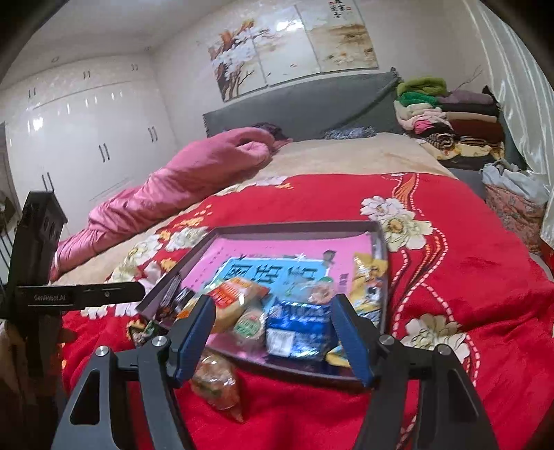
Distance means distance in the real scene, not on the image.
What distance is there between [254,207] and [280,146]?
1476 mm

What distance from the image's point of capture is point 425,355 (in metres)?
0.064

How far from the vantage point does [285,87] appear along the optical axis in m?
1.755

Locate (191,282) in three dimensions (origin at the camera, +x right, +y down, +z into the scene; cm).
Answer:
(-13.4, 6.6, 32.1)

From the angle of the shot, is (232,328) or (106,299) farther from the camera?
(232,328)

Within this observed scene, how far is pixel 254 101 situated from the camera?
1.929 metres

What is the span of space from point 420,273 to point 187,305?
271mm

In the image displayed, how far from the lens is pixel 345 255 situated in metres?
0.279

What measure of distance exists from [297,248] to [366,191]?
256mm

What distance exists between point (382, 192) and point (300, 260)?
28.4cm

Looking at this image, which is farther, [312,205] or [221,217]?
[221,217]

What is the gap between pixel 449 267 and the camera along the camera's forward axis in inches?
7.11

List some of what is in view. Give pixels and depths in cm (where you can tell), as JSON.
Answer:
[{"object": "clear packet", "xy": [216, 380]}, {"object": "blue packet", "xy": [298, 329], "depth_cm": 16.4}, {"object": "grey headboard", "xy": [301, 100], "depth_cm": 173.9}]

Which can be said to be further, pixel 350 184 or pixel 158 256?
pixel 350 184

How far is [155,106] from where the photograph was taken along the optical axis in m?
2.213

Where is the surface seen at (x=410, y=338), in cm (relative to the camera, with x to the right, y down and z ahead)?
(13.0, 9.2, 15.7)

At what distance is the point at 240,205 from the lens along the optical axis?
551 millimetres

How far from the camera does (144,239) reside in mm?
640
